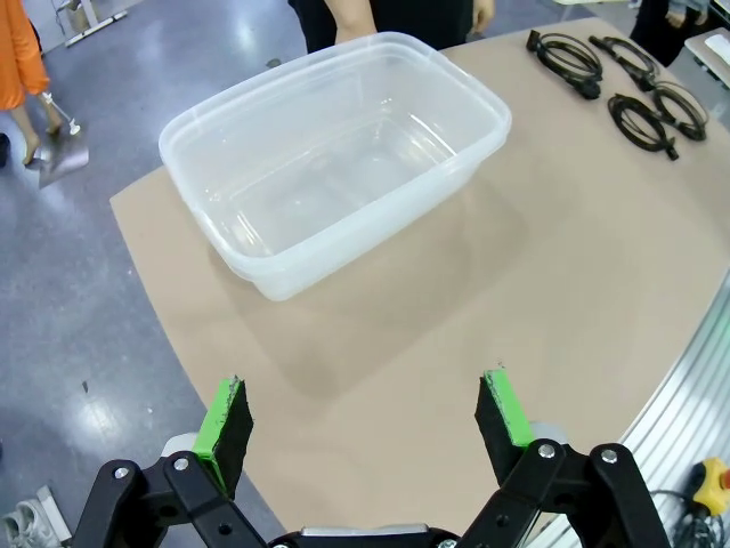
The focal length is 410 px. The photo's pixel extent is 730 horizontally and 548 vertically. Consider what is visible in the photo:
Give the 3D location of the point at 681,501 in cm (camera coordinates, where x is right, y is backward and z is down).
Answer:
(53.1, -46.9, 36.7)

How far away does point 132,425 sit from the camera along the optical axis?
1.152 meters

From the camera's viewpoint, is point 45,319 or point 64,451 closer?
point 64,451

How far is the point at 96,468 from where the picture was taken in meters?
1.071

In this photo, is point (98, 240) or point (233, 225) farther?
point (98, 240)

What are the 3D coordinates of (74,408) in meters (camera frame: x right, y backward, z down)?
(-1.003, -1.145, 0.439)

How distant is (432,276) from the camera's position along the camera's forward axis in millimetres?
442

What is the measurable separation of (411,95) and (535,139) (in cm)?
20.8

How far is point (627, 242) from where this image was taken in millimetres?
488

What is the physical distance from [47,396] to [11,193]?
1121 millimetres

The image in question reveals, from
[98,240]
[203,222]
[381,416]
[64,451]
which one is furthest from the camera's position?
[98,240]

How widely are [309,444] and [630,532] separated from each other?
0.329m

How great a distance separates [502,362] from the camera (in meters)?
0.406

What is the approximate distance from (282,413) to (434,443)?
14.6cm

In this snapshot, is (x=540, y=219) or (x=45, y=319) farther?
(x=45, y=319)

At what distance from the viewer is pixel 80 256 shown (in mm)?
1392

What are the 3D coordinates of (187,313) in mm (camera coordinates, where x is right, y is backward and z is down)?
(-183, -404, 33)

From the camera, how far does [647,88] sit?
664mm

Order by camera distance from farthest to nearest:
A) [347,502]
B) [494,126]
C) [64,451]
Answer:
[64,451] > [494,126] > [347,502]

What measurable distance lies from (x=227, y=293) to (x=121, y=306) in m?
1.164

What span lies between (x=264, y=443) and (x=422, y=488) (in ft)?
0.500

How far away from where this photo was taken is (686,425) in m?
0.526

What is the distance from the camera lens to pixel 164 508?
0.090 meters
